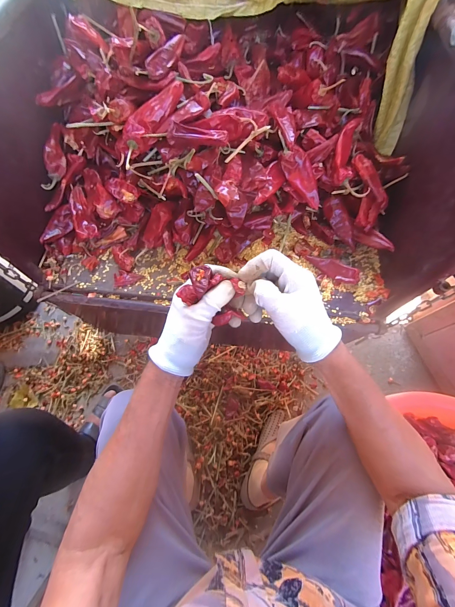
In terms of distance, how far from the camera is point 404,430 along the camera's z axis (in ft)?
0.959

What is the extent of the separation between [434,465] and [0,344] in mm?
1033

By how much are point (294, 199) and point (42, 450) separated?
1.694 ft

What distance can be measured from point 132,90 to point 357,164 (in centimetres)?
33.5

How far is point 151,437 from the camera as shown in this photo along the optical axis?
0.302 m

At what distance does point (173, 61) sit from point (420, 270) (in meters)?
0.421

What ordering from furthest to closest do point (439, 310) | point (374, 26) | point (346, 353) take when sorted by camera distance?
point (439, 310)
point (374, 26)
point (346, 353)

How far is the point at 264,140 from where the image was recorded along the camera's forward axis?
1.275ft

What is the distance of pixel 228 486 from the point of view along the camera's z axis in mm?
649

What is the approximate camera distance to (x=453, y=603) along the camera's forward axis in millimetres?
205

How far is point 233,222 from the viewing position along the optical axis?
418 millimetres

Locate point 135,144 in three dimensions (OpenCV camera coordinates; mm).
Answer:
(-124, -215, 355)

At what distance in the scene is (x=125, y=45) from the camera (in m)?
0.342

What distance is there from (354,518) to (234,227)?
17.07 inches

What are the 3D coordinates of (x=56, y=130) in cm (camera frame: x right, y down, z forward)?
(-26.6, -26.9, 40.9)

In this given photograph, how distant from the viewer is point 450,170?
1.008 feet

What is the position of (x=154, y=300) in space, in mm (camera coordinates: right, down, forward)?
(-111, -4, 404)

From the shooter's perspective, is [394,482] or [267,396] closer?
[394,482]

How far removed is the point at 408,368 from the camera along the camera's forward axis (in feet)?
2.694

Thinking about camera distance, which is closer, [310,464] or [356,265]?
[310,464]

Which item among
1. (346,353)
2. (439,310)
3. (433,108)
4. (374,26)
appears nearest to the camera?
(346,353)

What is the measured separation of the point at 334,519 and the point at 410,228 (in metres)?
0.409

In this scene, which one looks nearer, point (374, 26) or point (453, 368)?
point (374, 26)
